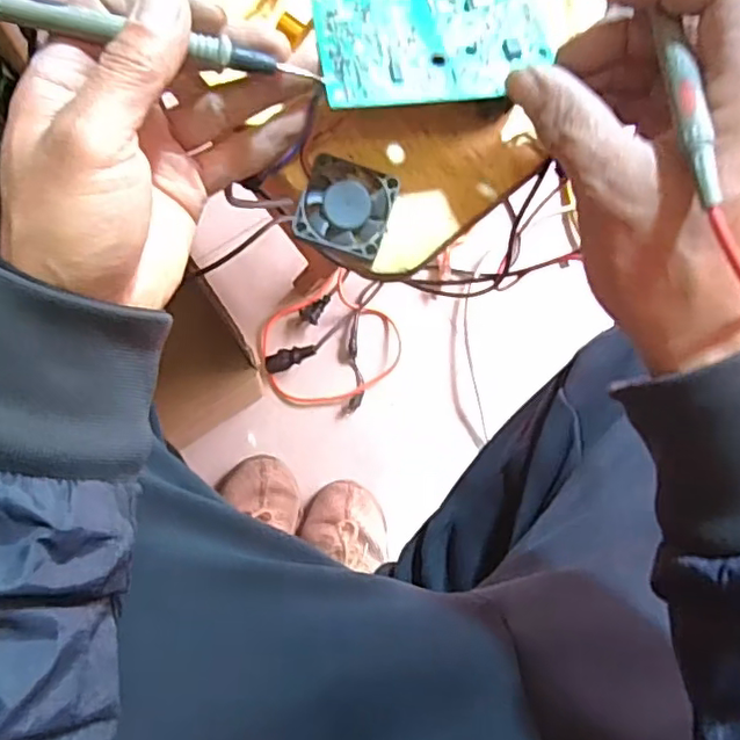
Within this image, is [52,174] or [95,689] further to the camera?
[95,689]

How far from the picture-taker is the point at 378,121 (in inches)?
12.38

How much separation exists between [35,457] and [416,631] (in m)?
0.21

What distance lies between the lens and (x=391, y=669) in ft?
1.15

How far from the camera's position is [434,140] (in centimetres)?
31.8

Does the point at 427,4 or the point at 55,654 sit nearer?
the point at 55,654

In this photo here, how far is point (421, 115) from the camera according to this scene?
0.32m

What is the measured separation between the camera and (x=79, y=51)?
24.7 centimetres

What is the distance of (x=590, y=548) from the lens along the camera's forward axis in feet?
1.54

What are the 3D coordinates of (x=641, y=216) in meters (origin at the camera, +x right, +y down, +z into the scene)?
(0.094, -0.054, 0.242)

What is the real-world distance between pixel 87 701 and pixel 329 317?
616 millimetres

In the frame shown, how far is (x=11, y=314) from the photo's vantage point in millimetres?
235

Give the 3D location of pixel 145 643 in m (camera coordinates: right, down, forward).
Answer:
(-0.108, 0.130, 0.319)

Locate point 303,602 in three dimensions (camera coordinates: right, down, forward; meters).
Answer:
(-0.035, 0.121, 0.351)

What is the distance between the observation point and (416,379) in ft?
2.82

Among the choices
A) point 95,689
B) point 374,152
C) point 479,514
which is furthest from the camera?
point 479,514

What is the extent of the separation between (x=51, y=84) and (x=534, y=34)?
0.642ft

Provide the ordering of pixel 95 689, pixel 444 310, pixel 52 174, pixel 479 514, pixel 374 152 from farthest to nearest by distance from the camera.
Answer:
pixel 444 310
pixel 479 514
pixel 374 152
pixel 95 689
pixel 52 174

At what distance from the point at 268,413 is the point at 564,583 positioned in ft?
1.59

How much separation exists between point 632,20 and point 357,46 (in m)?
0.11

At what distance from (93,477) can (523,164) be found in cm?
23.4

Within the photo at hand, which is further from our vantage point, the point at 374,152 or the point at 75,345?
the point at 374,152

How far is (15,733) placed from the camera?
9.33 inches
